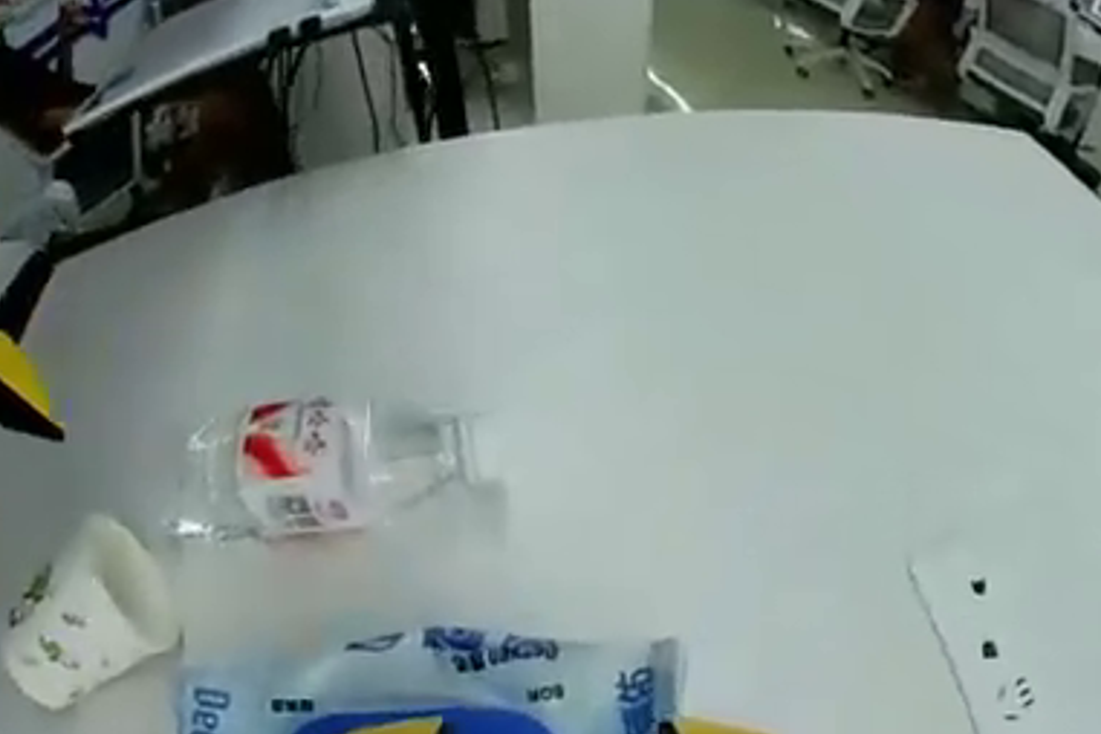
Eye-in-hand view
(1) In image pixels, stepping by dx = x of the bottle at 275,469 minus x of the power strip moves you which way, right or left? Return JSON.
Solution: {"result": "left"}
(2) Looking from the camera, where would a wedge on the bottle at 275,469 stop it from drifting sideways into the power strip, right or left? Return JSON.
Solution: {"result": "right"}
